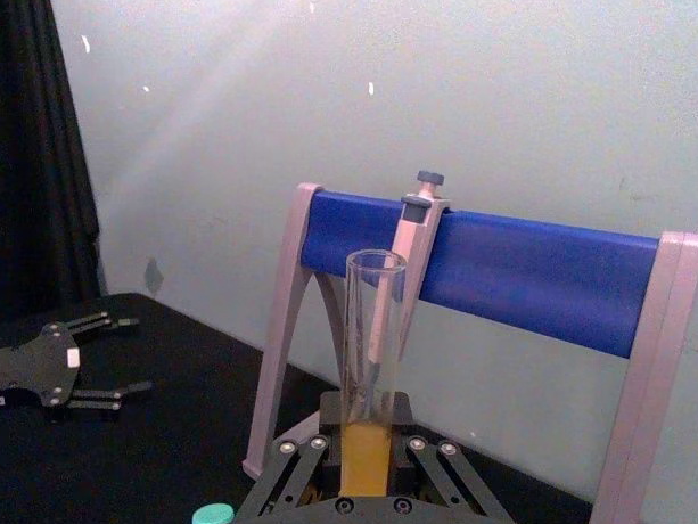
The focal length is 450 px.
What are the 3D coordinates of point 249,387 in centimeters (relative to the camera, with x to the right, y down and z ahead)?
(-12.6, 16.0, 56.9)

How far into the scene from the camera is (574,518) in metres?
0.39

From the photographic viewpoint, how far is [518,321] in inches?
11.22

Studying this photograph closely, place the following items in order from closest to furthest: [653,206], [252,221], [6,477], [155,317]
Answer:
[653,206]
[6,477]
[252,221]
[155,317]

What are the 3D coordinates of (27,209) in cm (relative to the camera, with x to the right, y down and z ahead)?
(-62.8, -10.4, 86.1)

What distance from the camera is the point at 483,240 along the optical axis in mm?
301

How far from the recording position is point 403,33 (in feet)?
1.39

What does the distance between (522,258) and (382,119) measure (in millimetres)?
237

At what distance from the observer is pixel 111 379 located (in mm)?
578

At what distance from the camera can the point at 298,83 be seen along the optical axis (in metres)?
0.52

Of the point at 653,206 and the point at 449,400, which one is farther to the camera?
the point at 449,400

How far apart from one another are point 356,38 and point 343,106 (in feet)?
0.22

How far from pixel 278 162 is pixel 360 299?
47.6 centimetres

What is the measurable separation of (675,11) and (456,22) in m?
0.16

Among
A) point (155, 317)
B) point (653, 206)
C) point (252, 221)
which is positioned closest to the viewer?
point (653, 206)

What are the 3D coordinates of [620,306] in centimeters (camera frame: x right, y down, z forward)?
(15.1, 2.5, 25.0)

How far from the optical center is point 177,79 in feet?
2.14

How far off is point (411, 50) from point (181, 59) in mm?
380

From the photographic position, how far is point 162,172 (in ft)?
2.40

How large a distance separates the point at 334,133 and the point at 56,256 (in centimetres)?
70.8

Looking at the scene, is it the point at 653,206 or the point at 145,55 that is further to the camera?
the point at 145,55

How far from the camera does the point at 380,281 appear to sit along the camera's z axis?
0.12 m

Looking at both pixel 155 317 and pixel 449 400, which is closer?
pixel 449 400
